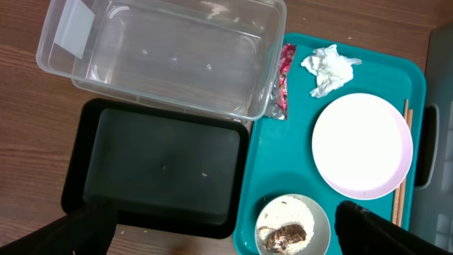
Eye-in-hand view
- Would a small pan to the left move the white tissue closer to the edge of the picture?
- yes
- If someone slid the white tissue farther out on the gripper's same side, would it move left or right as seen by the camera?
- right
